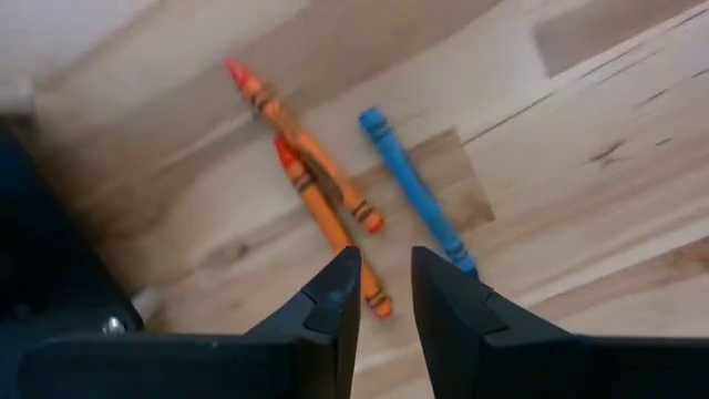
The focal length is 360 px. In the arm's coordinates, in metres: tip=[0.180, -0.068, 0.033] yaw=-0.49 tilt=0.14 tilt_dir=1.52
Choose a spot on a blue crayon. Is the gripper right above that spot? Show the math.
Blue crayon: at (414, 188)
Spot straight below the gripper: (387, 221)
Offset right in the image: about 0.011 m
Offset up in the image: about 0.015 m
Image right, in the arm's axes = (cos(yaw), sin(yaw)) = (cos(-0.49), sin(-0.49)) = (0.882, -0.471)
Image up, in the arm's axes = (-sin(yaw), cos(yaw)) = (0.471, 0.882)
Move = offset right * image right + offset up * image up = 0.011 * (0.882, -0.471) + 0.015 * (0.471, 0.882) = (0.017, 0.008) m
Target = tip + move = (0.180, -0.068) + (0.017, 0.008) = (0.197, -0.060) m
Distance to move = sqrt(0.017^2 + 0.008^2) = 0.019 m
Lined up (within 0.02 m)? 0.019 < 0.02, so yes
